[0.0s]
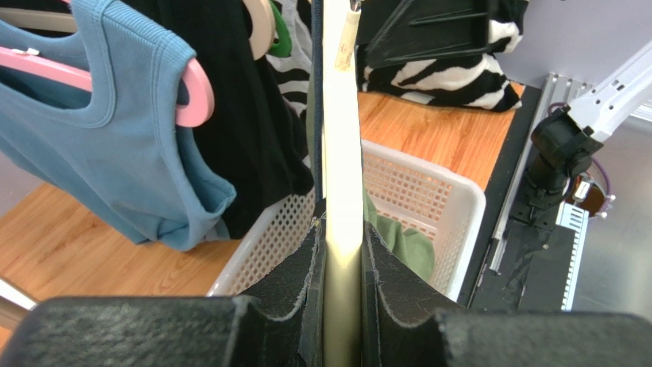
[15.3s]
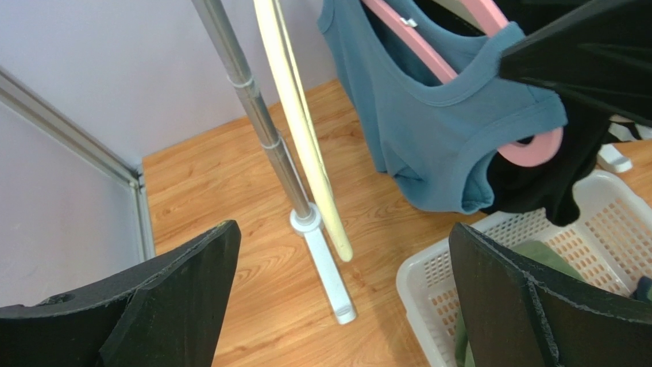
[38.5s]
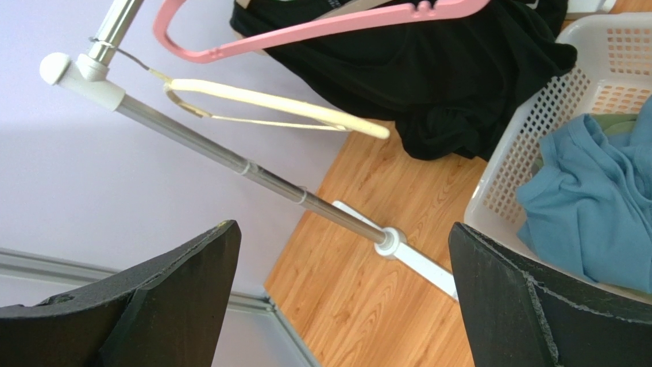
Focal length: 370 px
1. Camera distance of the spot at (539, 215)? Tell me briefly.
Roughly 17.0 inches from the viewpoint.
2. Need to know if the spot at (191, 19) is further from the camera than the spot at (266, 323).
No
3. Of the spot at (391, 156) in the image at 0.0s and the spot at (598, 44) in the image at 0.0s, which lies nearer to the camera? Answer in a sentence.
The spot at (391, 156) in the image at 0.0s is nearer the lens.
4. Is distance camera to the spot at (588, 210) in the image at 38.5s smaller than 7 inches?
No
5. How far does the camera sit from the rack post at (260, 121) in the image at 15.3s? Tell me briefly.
Looks like 15.7 inches.
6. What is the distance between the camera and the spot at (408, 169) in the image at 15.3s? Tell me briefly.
Roughly 23.2 inches.
